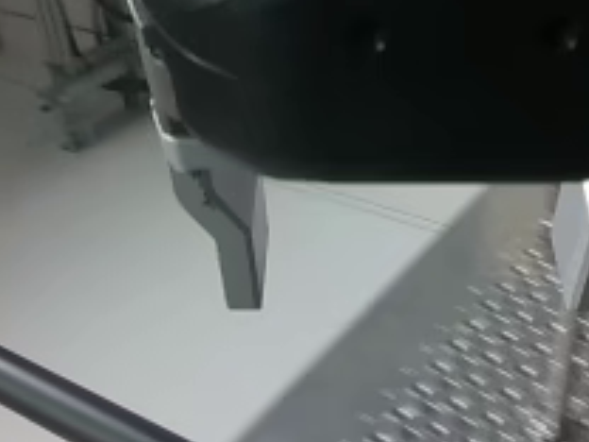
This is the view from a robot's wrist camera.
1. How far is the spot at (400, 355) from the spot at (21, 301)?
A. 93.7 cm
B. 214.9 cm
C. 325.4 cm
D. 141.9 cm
D. 141.9 cm
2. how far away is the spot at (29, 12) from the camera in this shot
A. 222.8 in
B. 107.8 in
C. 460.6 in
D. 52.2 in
B. 107.8 in
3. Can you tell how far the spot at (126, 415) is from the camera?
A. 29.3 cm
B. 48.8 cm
B. 48.8 cm
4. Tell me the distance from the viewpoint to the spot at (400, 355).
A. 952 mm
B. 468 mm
B. 468 mm
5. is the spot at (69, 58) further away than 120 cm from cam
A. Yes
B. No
A. Yes
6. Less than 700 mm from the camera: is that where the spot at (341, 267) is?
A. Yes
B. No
B. No
